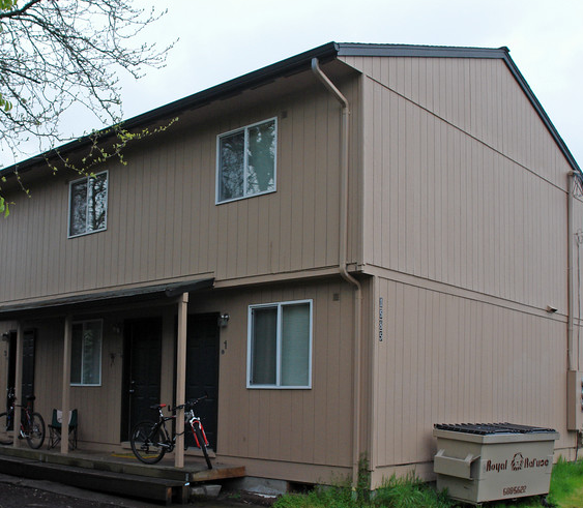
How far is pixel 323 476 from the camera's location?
33.4 feet

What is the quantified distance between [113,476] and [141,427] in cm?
95

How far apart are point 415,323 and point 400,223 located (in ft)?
4.58

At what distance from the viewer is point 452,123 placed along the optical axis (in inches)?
497

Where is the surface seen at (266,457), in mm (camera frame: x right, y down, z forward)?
(-342, 2800, 10837)

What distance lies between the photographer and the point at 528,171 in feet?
48.9

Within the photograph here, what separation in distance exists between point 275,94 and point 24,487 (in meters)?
7.03

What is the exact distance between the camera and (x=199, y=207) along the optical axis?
12.5 m

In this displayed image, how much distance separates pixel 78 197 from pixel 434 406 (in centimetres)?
797

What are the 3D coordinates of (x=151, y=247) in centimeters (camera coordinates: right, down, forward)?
(-236, -11, 1327)

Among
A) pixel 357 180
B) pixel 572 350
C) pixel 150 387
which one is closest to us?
pixel 357 180

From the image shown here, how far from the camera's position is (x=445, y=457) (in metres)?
10.4

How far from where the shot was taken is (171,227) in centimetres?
1296

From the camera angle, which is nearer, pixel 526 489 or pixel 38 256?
pixel 526 489

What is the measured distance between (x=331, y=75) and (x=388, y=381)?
13.6 feet

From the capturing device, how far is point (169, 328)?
1281 cm

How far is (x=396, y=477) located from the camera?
33.4ft

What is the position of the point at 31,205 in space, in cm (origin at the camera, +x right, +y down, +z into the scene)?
(-539, -101, 1626)

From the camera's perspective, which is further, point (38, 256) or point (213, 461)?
point (38, 256)

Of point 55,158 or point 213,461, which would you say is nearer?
point 213,461

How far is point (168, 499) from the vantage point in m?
10.2

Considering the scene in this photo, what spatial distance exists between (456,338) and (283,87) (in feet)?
14.8

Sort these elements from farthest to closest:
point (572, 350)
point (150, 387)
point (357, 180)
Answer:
point (572, 350), point (150, 387), point (357, 180)
